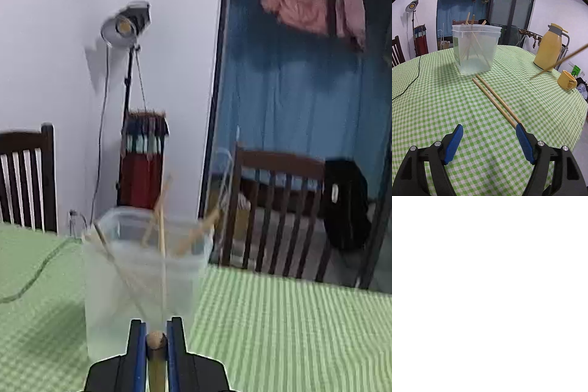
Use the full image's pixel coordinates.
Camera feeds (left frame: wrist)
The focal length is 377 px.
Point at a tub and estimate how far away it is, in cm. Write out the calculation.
Location: (144, 286)
Opposite edges: (85, 284), (204, 281)
Apparent size = sqrt((204 - 85)^2 + (284 - 281)^2) = 119 px
Physical size: about 14.6 cm
Depth = focal length * physical size / apparent size = 377 * 14.6 / 119 = 46.3 cm
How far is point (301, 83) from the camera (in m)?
2.90
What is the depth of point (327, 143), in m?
3.00
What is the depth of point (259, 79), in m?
3.01
